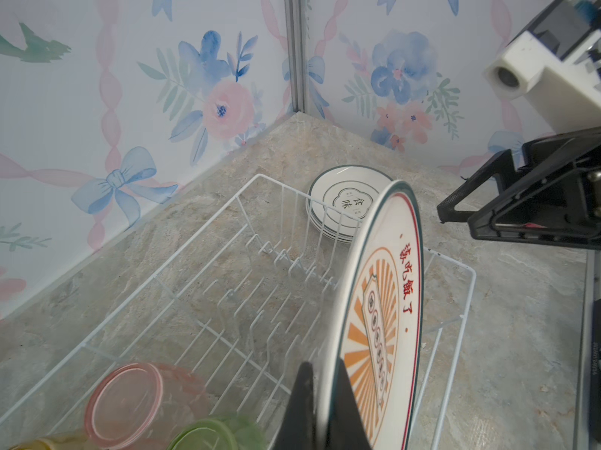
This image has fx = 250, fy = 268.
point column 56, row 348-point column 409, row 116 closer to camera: point column 56, row 348
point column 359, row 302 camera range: 0.128 meters
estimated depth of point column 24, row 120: 0.362 meters
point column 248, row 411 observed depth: 0.315 meters
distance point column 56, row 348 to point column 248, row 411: 0.292 meters
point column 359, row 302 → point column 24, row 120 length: 0.489 meters
